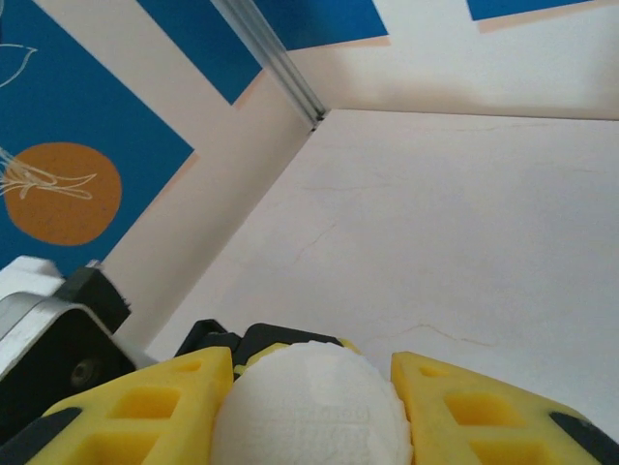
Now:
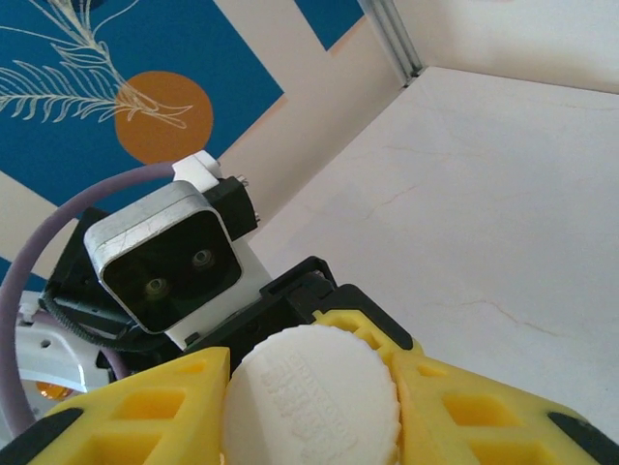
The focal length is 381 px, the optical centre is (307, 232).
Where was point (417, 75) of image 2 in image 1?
[322, 118]
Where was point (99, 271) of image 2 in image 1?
moved
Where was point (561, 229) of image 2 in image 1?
[475, 241]
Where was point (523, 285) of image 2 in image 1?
[454, 301]
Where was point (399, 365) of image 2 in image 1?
on the gripper
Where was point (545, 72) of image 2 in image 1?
[433, 103]
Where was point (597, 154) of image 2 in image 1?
[490, 169]
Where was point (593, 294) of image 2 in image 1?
[515, 298]
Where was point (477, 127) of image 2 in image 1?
[384, 159]
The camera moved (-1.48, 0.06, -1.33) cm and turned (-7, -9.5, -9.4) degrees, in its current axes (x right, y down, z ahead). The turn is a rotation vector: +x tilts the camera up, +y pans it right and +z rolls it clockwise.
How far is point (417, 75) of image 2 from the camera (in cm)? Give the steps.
Same point in image 1: (322, 118)
Lens distortion: small
Without the rotation = (322, 118) rotated by (7, 9.5, 9.4) degrees = (412, 71)
Shift in x = 412 - 417 = -5 px, too small to triangulate
Depth ~ 76.5 cm
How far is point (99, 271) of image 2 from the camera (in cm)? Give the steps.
Same point in image 1: it moved, so can't triangulate
Depth ~ 11.3 cm
